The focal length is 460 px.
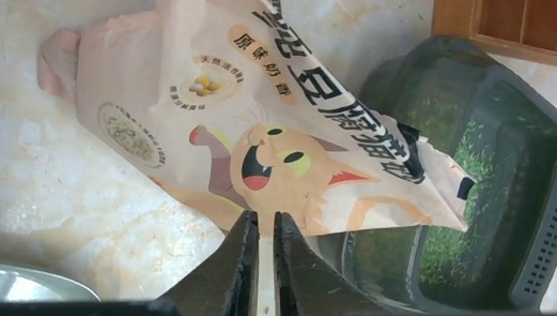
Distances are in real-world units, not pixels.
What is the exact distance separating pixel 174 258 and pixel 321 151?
0.171 m

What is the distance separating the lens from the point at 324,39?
0.426 meters

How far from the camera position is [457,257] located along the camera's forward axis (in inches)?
22.84

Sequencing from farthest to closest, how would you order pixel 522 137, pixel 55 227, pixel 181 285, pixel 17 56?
1. pixel 522 137
2. pixel 55 227
3. pixel 17 56
4. pixel 181 285

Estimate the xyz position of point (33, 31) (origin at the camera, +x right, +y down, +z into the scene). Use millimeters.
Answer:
(-161, -83, 299)

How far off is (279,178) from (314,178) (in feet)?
0.076

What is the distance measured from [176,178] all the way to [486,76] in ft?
0.838

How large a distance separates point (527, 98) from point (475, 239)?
0.227 metres

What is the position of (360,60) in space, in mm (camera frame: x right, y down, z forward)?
(79, -94, 452)

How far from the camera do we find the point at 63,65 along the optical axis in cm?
31.2

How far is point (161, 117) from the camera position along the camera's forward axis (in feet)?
0.825

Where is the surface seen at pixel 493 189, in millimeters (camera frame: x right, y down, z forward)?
(276, 40, 600)

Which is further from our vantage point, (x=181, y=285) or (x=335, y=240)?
(x=335, y=240)

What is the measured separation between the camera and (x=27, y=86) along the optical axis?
0.302 m

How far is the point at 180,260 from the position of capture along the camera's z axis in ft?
1.253

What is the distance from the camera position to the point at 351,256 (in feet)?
1.292

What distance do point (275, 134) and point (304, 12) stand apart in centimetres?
18.1

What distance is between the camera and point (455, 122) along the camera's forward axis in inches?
14.39

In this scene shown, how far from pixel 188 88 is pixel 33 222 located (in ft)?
0.555

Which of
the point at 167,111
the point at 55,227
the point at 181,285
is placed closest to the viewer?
the point at 181,285

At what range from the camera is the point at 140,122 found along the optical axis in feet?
0.841

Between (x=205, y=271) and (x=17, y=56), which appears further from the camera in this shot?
(x=17, y=56)

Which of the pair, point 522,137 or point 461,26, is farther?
point 522,137
